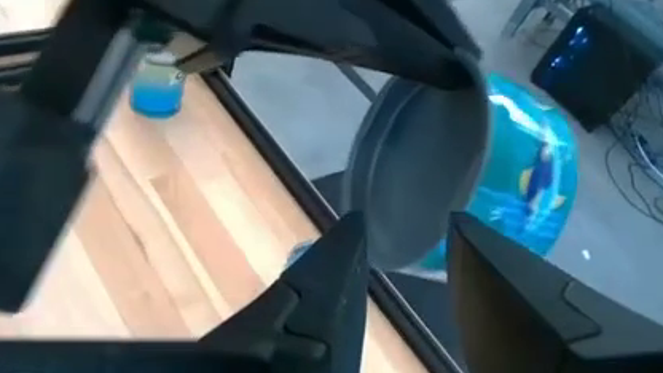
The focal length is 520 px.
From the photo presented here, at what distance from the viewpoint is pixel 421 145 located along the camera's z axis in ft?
0.513

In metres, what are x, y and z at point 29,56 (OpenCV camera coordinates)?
(-0.384, -0.166, 0.654)

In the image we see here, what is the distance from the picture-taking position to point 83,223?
0.550 m

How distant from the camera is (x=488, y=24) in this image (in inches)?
120.56

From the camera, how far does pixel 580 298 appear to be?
0.221 feet

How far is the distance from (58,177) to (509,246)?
7.5 centimetres

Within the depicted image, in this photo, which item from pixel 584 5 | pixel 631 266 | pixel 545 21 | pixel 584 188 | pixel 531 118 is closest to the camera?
pixel 531 118

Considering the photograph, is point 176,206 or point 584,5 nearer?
point 176,206

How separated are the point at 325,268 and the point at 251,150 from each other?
2.050ft

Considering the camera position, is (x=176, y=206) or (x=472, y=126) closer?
(x=472, y=126)

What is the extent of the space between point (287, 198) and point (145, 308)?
217 millimetres

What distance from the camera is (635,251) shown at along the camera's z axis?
2.192m

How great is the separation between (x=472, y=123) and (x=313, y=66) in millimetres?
2145

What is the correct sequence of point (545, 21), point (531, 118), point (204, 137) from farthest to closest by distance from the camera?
point (545, 21), point (204, 137), point (531, 118)

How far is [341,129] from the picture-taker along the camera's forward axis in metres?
2.022

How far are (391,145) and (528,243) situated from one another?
5.3cm

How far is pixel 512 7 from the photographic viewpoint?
3338 millimetres

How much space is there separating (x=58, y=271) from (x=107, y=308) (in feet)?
0.201

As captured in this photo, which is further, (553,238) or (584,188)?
(584,188)

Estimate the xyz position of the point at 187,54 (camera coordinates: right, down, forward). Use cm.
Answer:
(-3.0, -2.8, 10.8)

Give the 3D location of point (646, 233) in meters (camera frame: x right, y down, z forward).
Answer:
(1.433, 0.213, 2.288)

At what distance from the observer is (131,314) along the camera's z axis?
511mm

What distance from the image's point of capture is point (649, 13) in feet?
8.567
